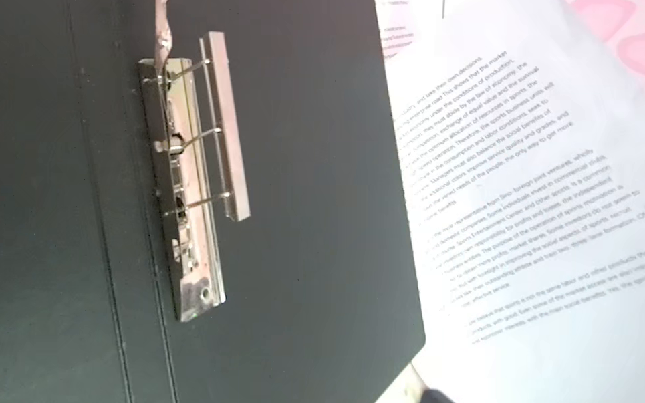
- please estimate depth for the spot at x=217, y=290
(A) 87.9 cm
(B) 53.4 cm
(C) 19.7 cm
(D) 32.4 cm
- C
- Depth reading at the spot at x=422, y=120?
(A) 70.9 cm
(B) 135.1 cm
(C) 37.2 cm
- C
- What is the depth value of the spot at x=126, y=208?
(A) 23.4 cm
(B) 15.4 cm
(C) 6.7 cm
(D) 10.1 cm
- B
